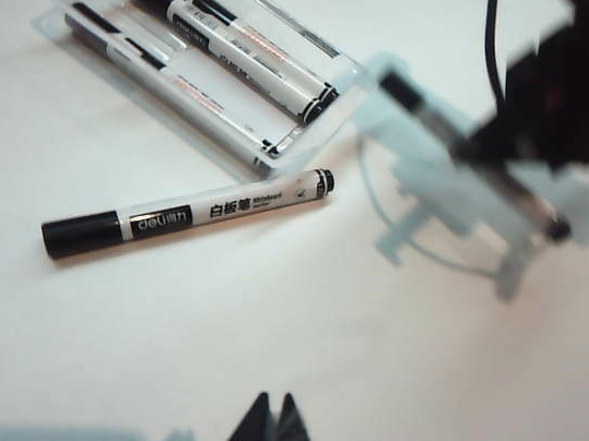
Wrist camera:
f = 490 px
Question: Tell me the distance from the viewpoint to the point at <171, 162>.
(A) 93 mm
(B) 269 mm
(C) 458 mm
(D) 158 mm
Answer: (B) 269 mm

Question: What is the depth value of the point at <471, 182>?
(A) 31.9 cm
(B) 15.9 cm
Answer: (A) 31.9 cm

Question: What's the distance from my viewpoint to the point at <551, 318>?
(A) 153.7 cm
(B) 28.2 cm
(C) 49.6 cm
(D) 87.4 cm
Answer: (B) 28.2 cm

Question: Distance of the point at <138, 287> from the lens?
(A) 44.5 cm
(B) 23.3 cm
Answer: (B) 23.3 cm

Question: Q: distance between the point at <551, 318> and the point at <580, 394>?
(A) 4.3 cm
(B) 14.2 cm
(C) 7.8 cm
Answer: (A) 4.3 cm

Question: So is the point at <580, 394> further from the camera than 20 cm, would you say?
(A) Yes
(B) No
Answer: (A) Yes

